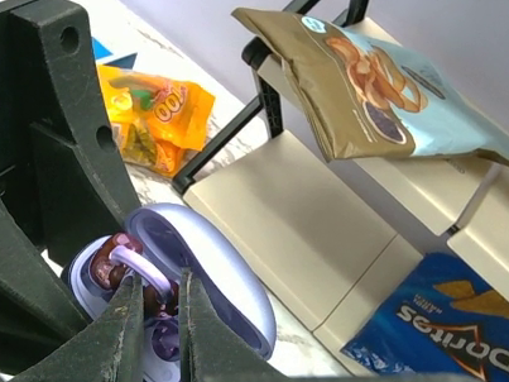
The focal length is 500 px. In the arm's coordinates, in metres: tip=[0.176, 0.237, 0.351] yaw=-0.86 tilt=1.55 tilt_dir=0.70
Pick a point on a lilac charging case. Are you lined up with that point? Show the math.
Lilac charging case: pixel (178, 237)
Going straight down, the gripper lands at: (163, 287)
Error right in the picture ≈ 0.000 m
Error up in the picture ≈ 0.009 m
Picture right, in the arm's axes = (cos(yaw), sin(yaw)) = (cos(-0.86), sin(-0.86)) = (0.652, -0.758)
Picture up, in the arm's axes = (-sin(yaw), cos(yaw)) = (0.758, 0.652)
Move = error right × picture right + error up × picture up = 0.000 × (0.652, -0.758) + 0.009 × (0.758, 0.652) = (0.007, 0.006) m
Target = tip + move = (0.176, 0.237) + (0.007, 0.006) = (0.183, 0.243) m
Length of the move = √(0.007² + 0.006²) = 0.009 m
Lined up (within 0.02 m)? 0.009 < 0.02, so yes
